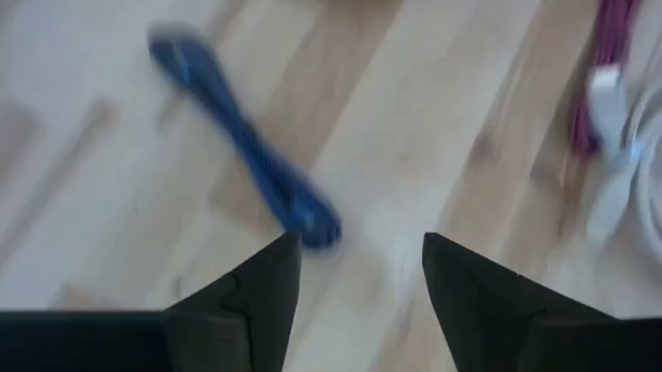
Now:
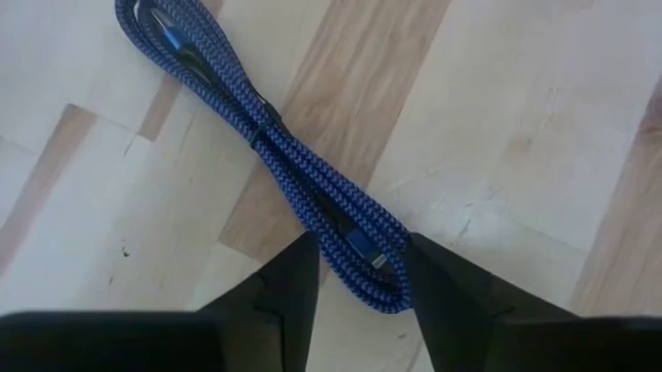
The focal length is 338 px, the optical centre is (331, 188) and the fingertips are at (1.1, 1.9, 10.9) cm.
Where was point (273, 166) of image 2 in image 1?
[249, 157]
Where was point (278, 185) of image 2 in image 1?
[251, 170]
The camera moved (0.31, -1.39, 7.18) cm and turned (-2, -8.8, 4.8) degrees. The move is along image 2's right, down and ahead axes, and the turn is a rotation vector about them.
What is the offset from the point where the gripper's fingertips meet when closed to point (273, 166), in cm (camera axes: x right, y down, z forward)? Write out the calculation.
Same point in image 1: (249, 157)
Lens distortion: small
Without the rotation = (249, 157) rotated by (2, 8.8, -4.8) degrees = (299, 151)
Disparity in x = 299 − 273 = 26 px
Pixels from centre = 299 − 331 = -32 px
Depth = (focal length × move right − pixels from centre × move ahead) ÷ disparity = (338 × 0.31 − (-32) × 7.18) ÷ 26 = (104.78 − (-229.76)) ÷ 26 = 334.54 ÷ 26 = 12.9 cm
Right of the camera = (x − centre x) × depth ÷ focal length = (273 − 331) × 12.9 ÷ 338 = -2.2 cm
Down from the camera = (y − centre y) × depth ÷ focal length = (166 − 188) × 12.9 ÷ 338 = -0.8 cm
From the fingertips = (right, down, depth) − fingertips = (-2.2, -0.8, 12.9) − (1.1, 1.9, 10.9) = (-3.3, -2.7, 2.0) cm
Would closing now pinch that exact spot? no
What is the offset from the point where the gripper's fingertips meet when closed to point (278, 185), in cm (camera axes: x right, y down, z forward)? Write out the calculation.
Same point in image 1: (251, 170)
Lens distortion: small
Without the rotation = (251, 170) rotated by (2, 8.8, -4.8) degrees = (302, 163)
Disparity in x = 302 − 278 = 24 px
Pixels from centre = 302 − 331 = -29 px
Depth = (focal length × move right − pixels from centre × move ahead) ÷ disparity = (338 × 0.31 − (-29) × 7.18) ÷ 24 = (104.78 − (-208.22)) ÷ 24 = 313 ÷ 24 = 13.0 cm
Right of the camera = (x − centre x) × depth ÷ focal length = (278 − 331) × 13.0 ÷ 338 = -2.0 cm
Down from the camera = (y − centre y) × depth ÷ focal length = (185 − 188) × 13.0 ÷ 338 = -0.1 cm
From the fingertips = (right, down, depth) − fingertips = (-2.0, -0.1, 13.0) − (1.1, 1.9, 10.9) = (-3.1, -2.0, 2.1) cm
Would closing now pinch that exact spot? no
